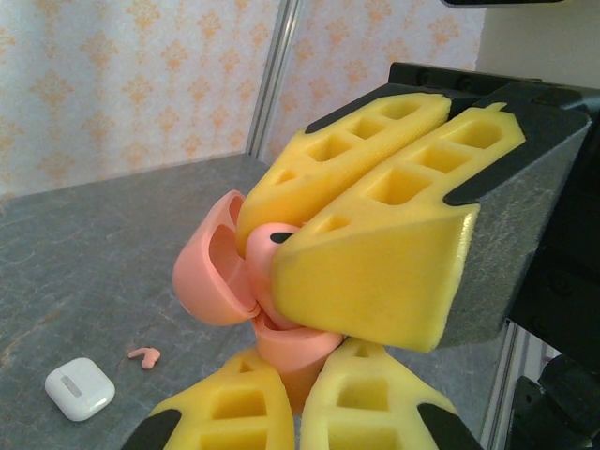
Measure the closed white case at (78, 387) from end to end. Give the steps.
Actual size ≈ 5.8 cm
Endpoints: (61, 365), (98, 411)
Size in the image = √((98 − 61)² + (411 − 365)²) = 59 px
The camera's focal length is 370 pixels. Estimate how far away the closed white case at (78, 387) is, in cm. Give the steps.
Depth = focal length × actual size / size in the image = 370 × 5.8 / 59 = 36.4 cm
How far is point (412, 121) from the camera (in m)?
0.09
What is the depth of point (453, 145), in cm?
7.9
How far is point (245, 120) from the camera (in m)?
0.93
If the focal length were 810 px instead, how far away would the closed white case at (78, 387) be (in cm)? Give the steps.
Depth = focal length × actual size / size in the image = 810 × 5.8 / 59 = 79.6 cm
